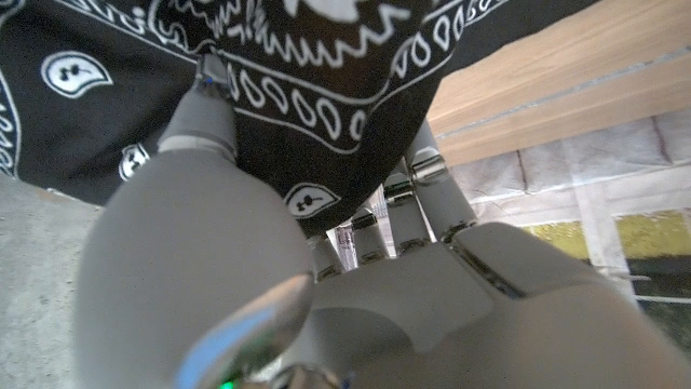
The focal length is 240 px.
### Report the depth value at the spot at pixel (595,255). I need it in mm. No need to be exact. Just the number.
443

### What is the depth value of the spot at pixel (503,145)? I need it in mm. No need to be exact. Just the number.
486

### Next: the spot at pixel (583,226) or the spot at pixel (557,52), which is closer to the camera?
spot at pixel (557,52)

### Find the distance between the spot at pixel (524,202) and the camera. I need it in mm. No need to be exact. Just the number.
525

### does the spot at pixel (608,124) sit further than 200 millimetres away from the lens
Yes.

